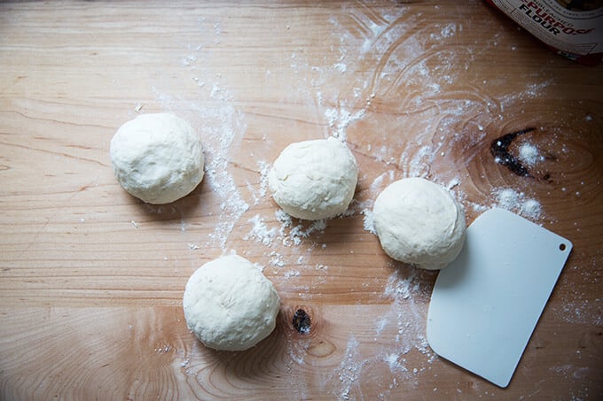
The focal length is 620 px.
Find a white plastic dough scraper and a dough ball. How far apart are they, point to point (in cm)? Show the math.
White plastic dough scraper: at (495, 294), depth ≈ 57.9 cm
Dough ball: at (231, 304), depth ≈ 54.0 cm
Difference across the image ≈ 24.3 cm
Depth difference = 57.9 - 54.0 = 3.9 cm
Straight-line distance = sqrt(difference across the image^2 + depth difference^2) = sqrt(24.3^2 + 3.9^2) = 24.6 cm
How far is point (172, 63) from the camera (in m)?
0.595
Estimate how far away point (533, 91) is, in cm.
59.8
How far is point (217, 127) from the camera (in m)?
0.592
